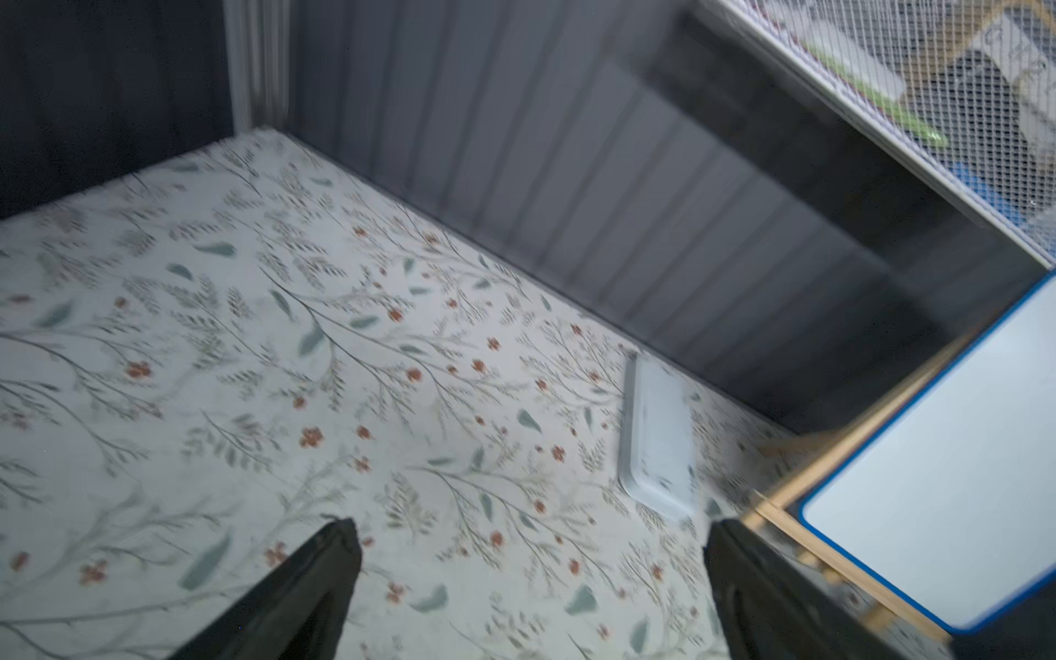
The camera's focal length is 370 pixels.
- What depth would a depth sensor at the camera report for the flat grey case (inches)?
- Depth: 17 inches.
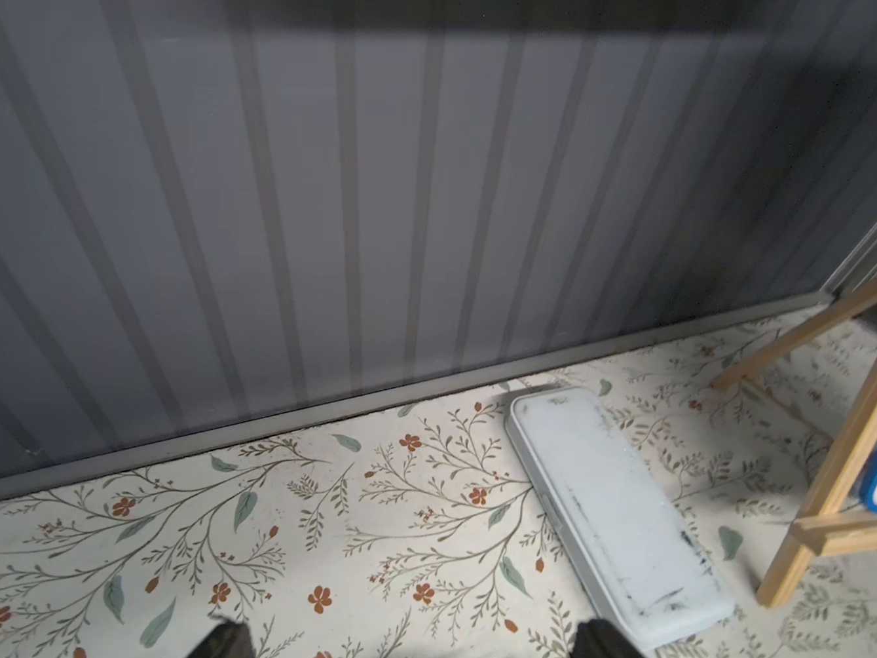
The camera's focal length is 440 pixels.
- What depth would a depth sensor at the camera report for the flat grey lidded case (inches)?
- Depth: 13 inches.
